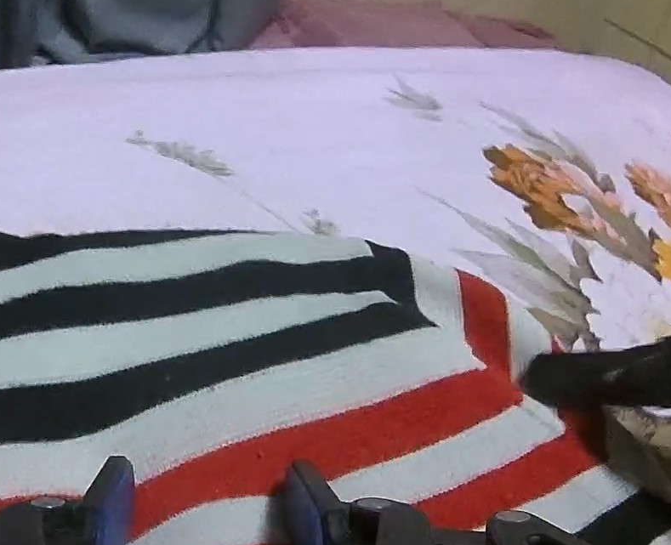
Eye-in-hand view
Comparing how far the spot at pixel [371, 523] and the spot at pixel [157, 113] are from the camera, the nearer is the spot at pixel [371, 523].
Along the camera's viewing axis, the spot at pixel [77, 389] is 0.17 meters out.
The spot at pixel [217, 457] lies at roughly 0.15 meters from the camera.
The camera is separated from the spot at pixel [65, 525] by 0.09 meters.
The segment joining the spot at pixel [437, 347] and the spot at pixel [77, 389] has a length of 0.12 meters.
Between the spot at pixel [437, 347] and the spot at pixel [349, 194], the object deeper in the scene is the spot at pixel [349, 194].
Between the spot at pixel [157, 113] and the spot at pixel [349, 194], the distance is 0.14 meters.
